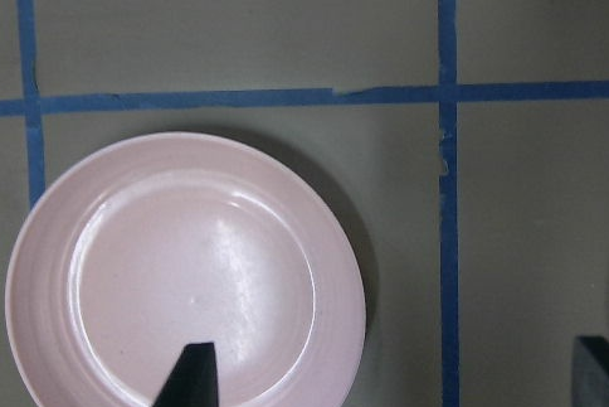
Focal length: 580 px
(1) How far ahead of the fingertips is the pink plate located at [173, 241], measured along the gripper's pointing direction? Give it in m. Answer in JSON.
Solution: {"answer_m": 0.173}
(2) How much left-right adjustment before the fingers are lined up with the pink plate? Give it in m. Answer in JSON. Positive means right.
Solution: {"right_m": -0.113}
